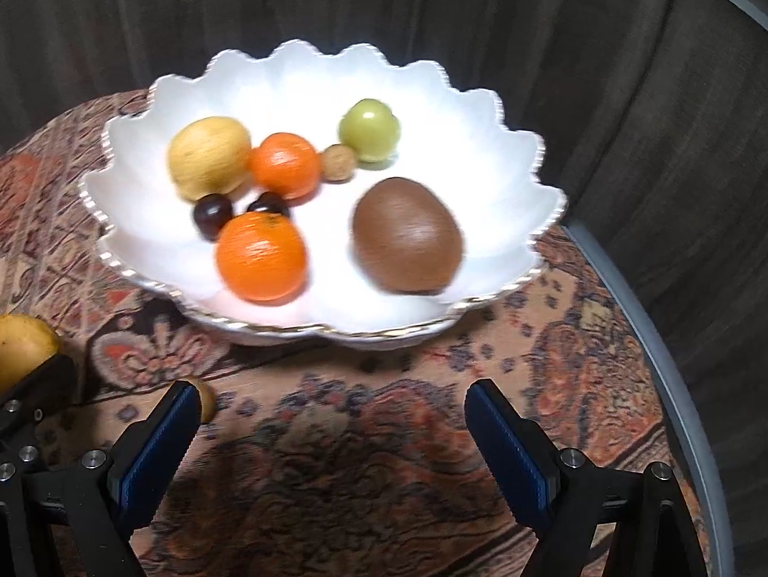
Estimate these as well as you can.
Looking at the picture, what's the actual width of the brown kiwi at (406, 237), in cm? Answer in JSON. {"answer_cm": 6.2}
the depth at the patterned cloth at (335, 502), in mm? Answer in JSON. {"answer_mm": 138}
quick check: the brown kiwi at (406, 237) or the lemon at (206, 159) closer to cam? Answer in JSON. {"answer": "brown kiwi"}
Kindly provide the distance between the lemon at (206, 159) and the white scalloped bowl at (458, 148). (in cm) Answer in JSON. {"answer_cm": 17.9}
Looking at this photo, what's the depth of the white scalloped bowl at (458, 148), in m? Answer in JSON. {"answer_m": 0.246}
